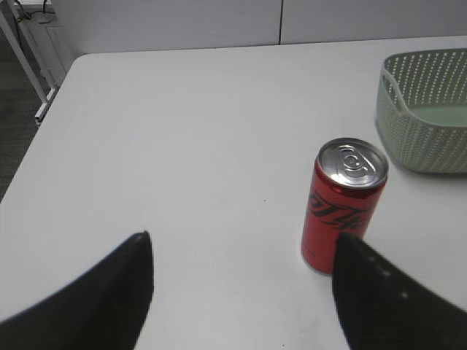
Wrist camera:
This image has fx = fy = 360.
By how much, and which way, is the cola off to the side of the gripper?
3.2 inches to the right, more or less.
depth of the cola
10.9 inches.
